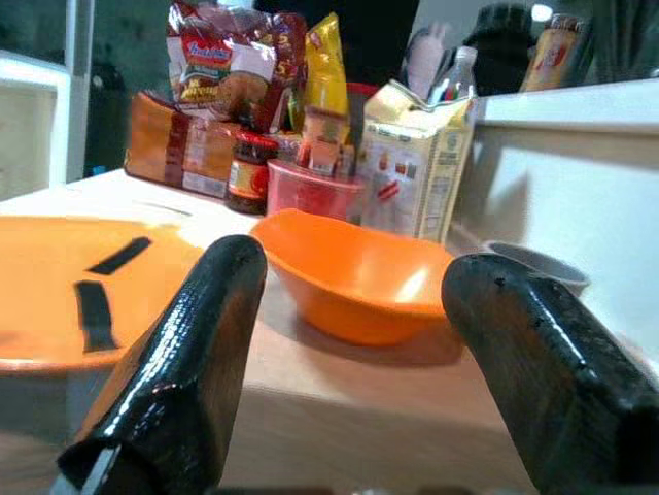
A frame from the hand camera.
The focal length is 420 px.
Taking 30 in as the threshold, is the bowl at pixel 360,278 beyond it from the camera?

No

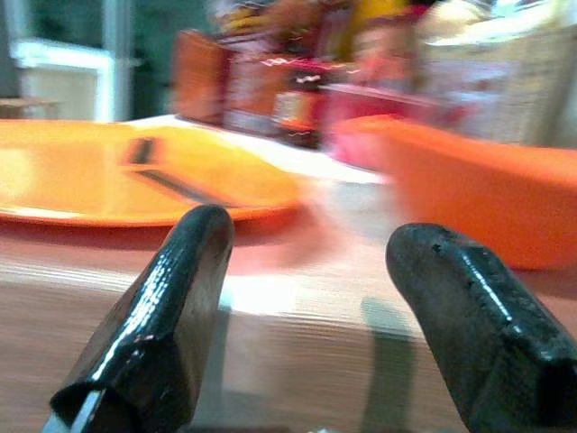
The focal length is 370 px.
Taking 6.1 in as the threshold, is the plate at pixel 116,177 beyond it from the camera?

Yes

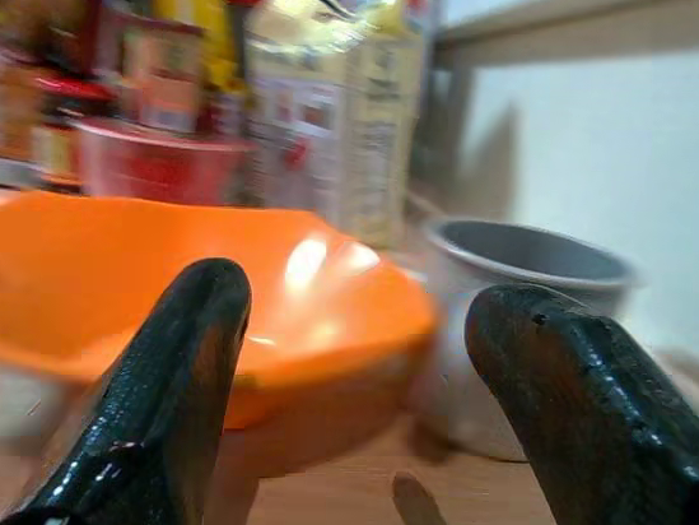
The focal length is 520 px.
Taking 36 in as the threshold, is the spot at pixel 145,84 beyond it from the camera?

No

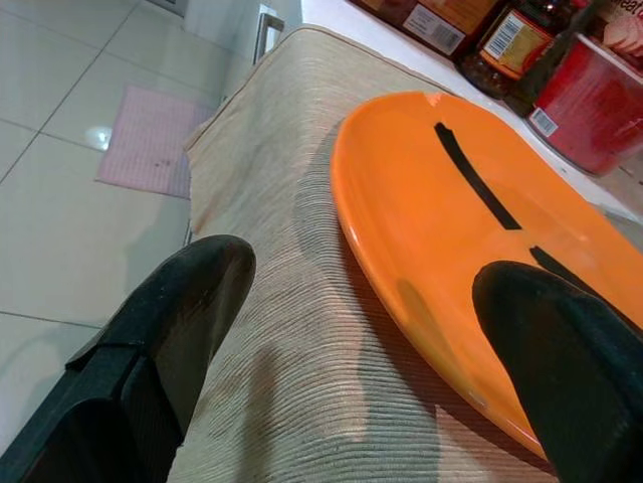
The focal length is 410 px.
Taking 4 in as the threshold, is the spot at pixel 324,127 beyond it from the camera?

Yes

